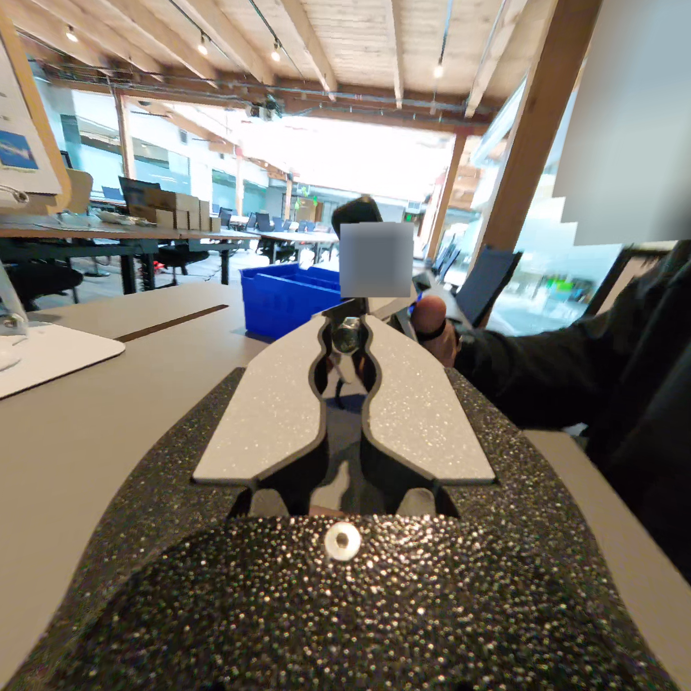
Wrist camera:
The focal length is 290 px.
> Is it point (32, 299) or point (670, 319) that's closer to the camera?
point (670, 319)
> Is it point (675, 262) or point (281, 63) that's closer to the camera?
point (675, 262)
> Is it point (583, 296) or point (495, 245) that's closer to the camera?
point (495, 245)
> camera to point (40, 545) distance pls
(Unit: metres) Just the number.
0.16
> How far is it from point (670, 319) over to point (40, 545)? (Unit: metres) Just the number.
0.49
